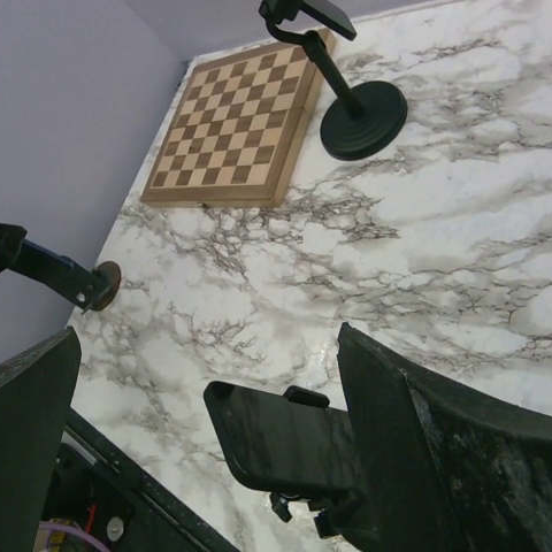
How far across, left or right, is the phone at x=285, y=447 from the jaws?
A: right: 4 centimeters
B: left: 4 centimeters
A
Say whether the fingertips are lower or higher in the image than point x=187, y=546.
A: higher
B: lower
A
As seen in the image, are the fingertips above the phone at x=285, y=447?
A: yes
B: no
A
